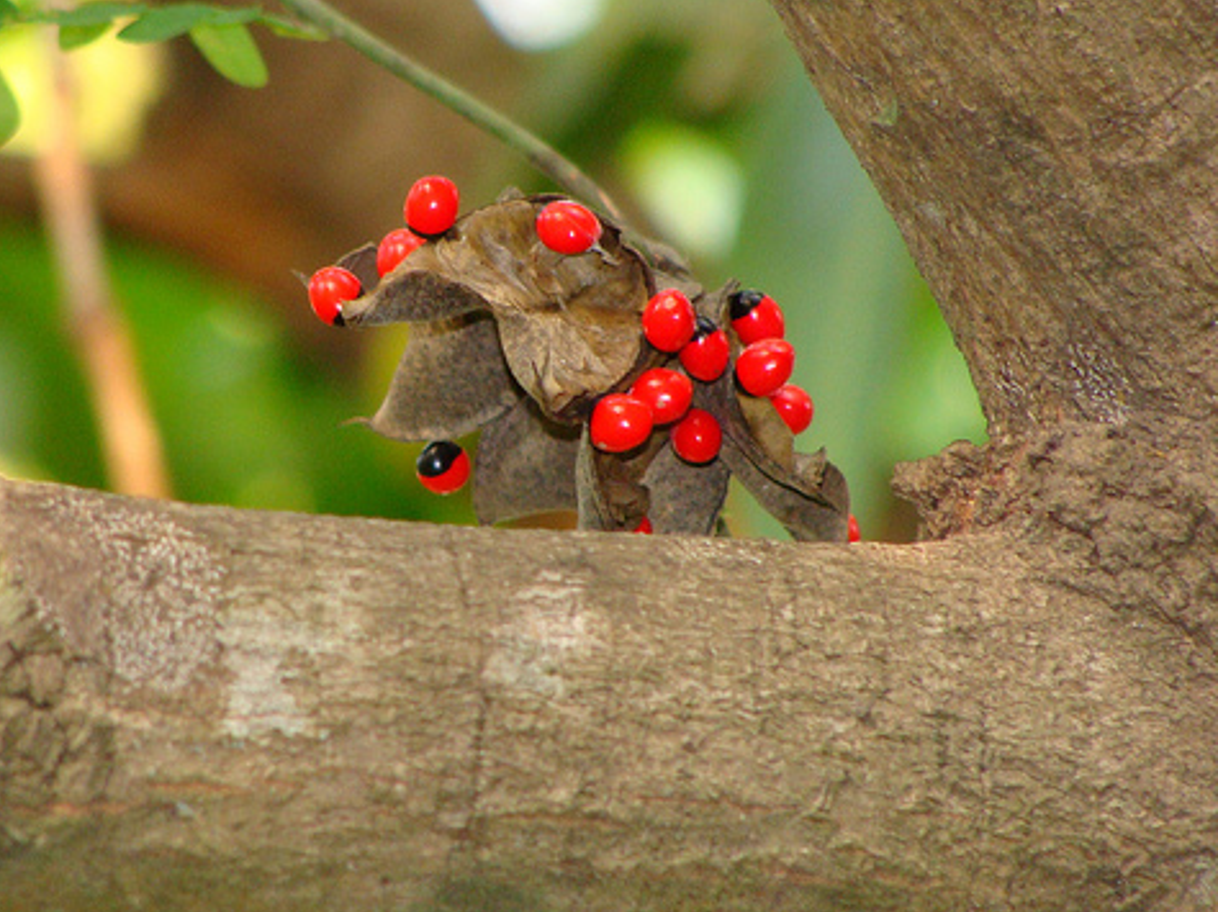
The image puts the curled dry pod husk at (556, 368) at a depth of 251 millimeters.
The image puts the surface at (916, 602) at a depth of 234 millimeters.
The image puts the surface at (970, 754) at a depth of 227 millimeters.
The image puts the red berry cluster at (659, 330) at a depth of 251 millimeters.
The image puts the surface at (1201, 378) at a depth of 246 millimeters.
The image puts the surface at (52, 700) at a depth of 211 millimeters.
